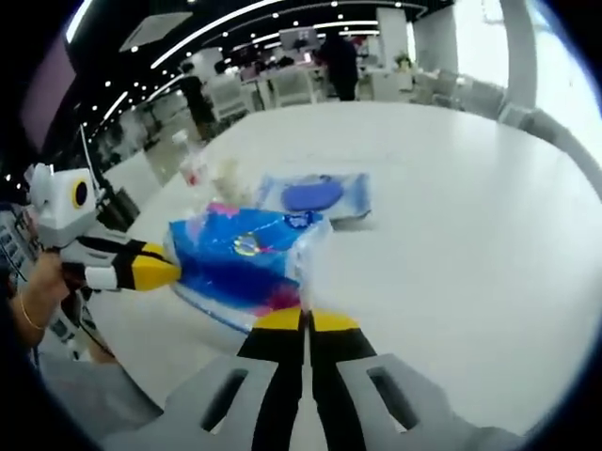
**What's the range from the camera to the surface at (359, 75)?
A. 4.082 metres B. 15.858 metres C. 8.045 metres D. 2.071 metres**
D.

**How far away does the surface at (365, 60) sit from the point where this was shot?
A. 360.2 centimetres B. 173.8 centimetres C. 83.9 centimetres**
A.

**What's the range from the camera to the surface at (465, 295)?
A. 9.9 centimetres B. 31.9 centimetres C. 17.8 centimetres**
C.

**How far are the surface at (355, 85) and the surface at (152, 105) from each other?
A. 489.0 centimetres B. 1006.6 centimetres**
A.

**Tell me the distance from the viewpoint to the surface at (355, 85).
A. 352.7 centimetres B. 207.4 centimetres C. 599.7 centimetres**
B.

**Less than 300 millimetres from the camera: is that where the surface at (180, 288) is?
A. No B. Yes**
B.

